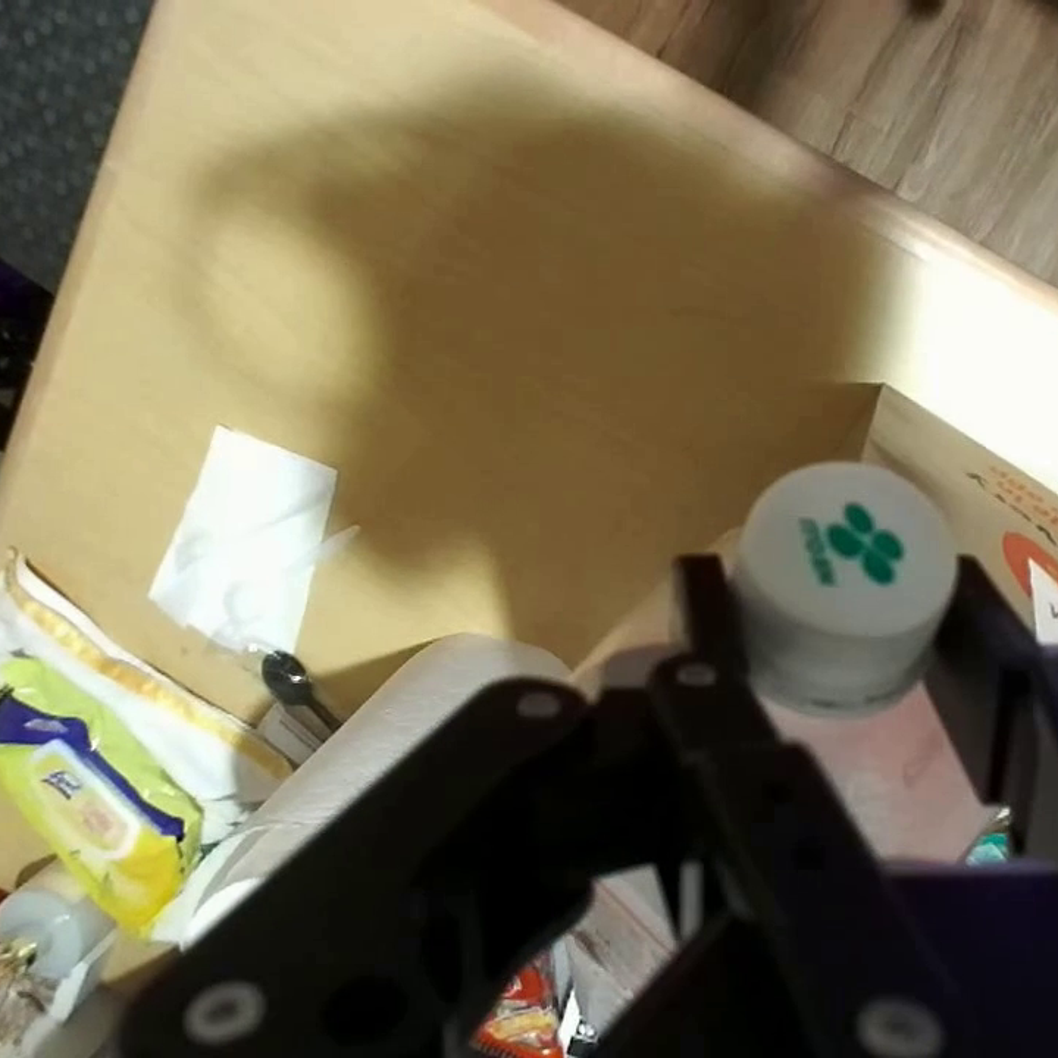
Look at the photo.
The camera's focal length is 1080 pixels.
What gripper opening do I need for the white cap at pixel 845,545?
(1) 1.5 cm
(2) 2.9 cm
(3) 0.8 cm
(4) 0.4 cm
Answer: (2) 2.9 cm
